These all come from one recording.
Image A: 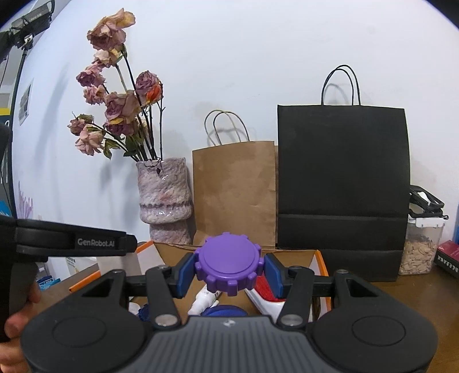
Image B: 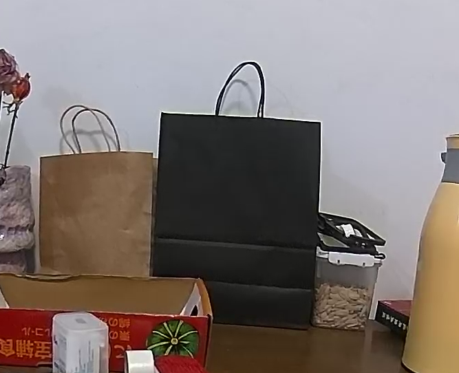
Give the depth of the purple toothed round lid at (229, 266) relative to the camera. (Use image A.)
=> Around 135 millimeters
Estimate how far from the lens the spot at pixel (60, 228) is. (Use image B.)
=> Around 843 millimeters
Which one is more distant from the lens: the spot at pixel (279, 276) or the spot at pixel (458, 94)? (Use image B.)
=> The spot at pixel (458, 94)
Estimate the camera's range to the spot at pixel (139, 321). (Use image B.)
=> Around 530 millimeters
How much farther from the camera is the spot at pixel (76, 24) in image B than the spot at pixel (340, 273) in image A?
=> 817 millimeters
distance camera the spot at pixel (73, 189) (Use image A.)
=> Around 797 millimeters
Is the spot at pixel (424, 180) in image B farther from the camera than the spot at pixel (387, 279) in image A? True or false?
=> True
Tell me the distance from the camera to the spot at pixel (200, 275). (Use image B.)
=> Around 787 millimeters
